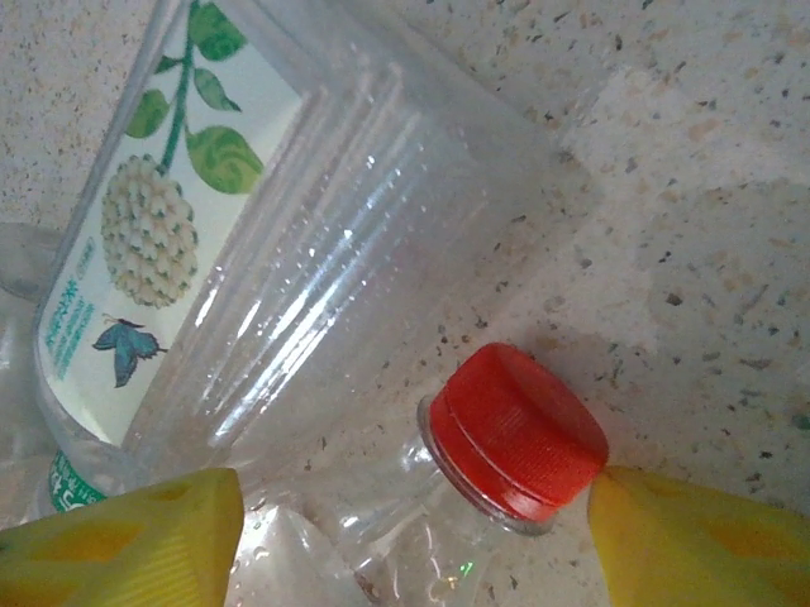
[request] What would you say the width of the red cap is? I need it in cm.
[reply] Somewhere near 2.9 centimeters.
